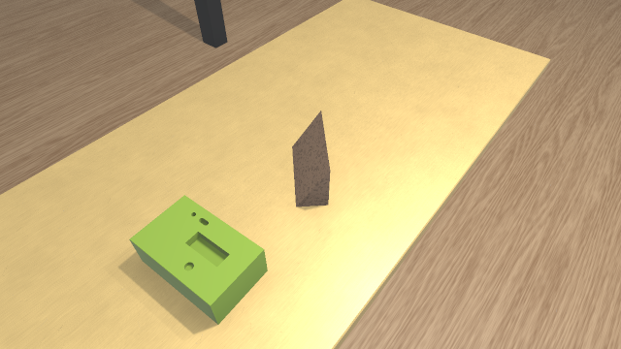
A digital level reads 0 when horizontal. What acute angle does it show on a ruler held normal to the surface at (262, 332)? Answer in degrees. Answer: 90
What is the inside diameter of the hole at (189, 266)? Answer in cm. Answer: 1.2
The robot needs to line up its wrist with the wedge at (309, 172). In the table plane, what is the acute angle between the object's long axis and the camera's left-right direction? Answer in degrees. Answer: 86
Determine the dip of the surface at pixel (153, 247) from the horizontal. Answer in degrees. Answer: 0
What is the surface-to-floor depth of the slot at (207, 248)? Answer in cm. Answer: 1.3
